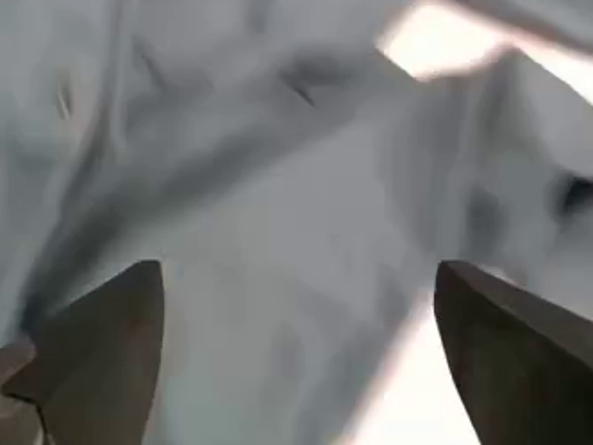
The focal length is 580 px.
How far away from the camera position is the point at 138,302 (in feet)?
0.283

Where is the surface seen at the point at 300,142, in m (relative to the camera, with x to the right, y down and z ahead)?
(0.002, -0.044, 0.312)

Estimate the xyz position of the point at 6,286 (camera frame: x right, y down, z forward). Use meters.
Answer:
(-0.115, 0.025, 0.220)

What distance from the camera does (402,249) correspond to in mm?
317

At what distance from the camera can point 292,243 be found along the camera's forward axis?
297 mm

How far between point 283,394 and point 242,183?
0.340 ft

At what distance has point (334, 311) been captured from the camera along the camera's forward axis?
0.296 meters

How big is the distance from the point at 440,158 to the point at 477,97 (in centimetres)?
4.9

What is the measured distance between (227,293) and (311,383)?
0.058 m

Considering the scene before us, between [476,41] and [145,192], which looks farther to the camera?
[476,41]

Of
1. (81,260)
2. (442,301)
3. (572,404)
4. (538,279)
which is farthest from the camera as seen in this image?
(538,279)

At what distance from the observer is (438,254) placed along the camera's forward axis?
324mm

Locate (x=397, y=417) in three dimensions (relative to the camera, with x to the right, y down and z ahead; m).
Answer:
(0.049, 0.096, 0.297)

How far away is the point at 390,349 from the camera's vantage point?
304 mm

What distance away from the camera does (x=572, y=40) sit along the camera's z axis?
0.427 m

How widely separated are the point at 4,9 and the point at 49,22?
0.019m

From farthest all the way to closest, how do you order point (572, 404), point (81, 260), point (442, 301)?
point (81, 260), point (442, 301), point (572, 404)

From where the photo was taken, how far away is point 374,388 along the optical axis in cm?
29.6

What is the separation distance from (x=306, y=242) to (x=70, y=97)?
0.135 m

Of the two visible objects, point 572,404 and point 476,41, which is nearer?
point 572,404

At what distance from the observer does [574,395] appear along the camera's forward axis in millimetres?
72

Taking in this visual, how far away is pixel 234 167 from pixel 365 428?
0.468 ft

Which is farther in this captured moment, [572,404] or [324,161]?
[324,161]
